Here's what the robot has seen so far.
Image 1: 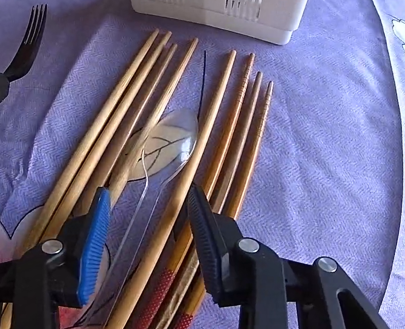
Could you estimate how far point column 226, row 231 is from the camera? ~9.3 cm
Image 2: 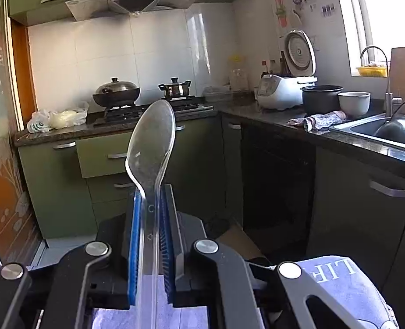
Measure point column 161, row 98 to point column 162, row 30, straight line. ~55.5 cm
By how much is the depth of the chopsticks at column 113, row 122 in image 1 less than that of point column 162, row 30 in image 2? 180.2 cm
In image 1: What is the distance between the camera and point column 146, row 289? ~12.6 cm
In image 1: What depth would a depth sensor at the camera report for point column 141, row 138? ~15.1 cm
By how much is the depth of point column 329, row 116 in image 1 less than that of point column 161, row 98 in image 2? 191.5 cm
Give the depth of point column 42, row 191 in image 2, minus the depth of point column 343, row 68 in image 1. 128.4 cm
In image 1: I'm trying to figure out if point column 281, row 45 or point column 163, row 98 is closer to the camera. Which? Point column 163, row 98
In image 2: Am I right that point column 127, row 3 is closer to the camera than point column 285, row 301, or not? No
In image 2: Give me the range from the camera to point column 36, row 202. ~148.4 cm
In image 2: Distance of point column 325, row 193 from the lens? ~83.5 cm
